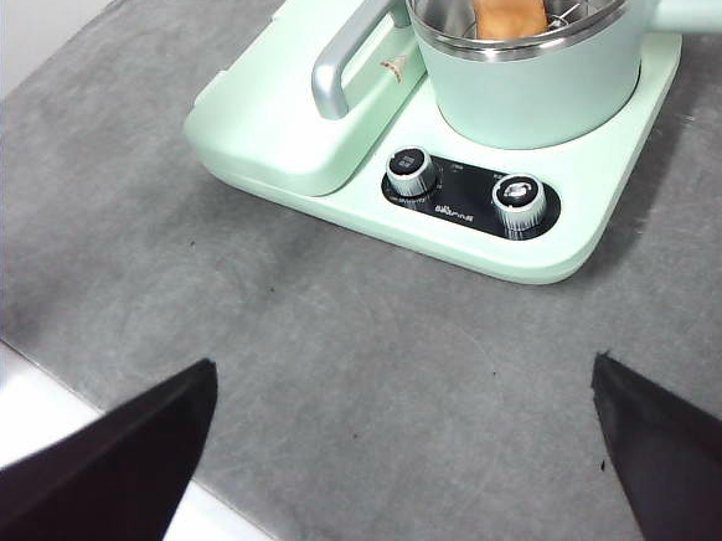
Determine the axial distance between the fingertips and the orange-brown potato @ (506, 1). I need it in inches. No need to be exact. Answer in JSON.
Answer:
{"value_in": 12}
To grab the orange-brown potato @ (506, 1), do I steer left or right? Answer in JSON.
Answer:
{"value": "right"}
